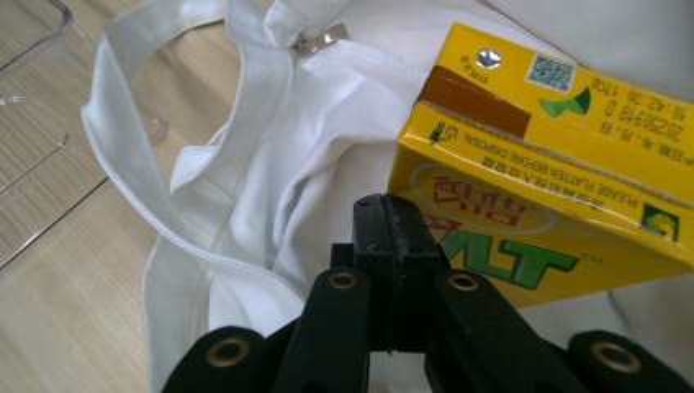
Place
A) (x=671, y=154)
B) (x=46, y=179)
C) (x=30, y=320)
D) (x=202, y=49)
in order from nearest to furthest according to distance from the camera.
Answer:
(x=671, y=154)
(x=30, y=320)
(x=46, y=179)
(x=202, y=49)

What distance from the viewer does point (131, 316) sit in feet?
0.560

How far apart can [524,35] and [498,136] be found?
137 millimetres

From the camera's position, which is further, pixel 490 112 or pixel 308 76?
pixel 308 76

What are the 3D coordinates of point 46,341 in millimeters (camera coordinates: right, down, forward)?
(-143, 69, 168)

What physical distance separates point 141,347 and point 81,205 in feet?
0.285

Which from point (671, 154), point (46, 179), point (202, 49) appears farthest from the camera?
point (202, 49)

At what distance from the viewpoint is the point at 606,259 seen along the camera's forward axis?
3.25 inches

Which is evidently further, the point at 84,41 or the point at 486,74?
the point at 84,41

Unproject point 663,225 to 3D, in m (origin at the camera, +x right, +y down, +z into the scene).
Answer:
(0.063, 0.006, 0.070)

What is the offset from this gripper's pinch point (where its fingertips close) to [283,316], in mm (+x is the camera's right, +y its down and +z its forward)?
(-31, 36, 13)

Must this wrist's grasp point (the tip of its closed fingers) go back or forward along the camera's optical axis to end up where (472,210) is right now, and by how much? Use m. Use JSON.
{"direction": "back", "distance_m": 0.018}

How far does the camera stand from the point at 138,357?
0.164 metres

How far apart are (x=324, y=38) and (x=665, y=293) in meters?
0.208

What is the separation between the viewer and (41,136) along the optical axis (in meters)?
0.211

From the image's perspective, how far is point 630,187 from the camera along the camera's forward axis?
74mm

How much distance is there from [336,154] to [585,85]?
10.0 cm

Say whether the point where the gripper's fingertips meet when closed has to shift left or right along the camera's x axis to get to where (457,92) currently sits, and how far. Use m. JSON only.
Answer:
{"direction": "right", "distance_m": 0.017}

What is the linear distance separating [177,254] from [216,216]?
0.027 m

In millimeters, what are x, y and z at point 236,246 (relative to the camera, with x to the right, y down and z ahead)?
(-48, 22, 154)

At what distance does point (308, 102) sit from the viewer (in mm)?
184

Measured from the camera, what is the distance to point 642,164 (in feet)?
0.246

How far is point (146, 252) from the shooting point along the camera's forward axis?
182 mm

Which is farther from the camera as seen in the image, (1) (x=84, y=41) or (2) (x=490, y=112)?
(1) (x=84, y=41)

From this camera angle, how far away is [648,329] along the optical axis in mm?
150

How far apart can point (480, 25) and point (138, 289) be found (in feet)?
0.728

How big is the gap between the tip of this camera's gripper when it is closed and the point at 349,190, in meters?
0.071
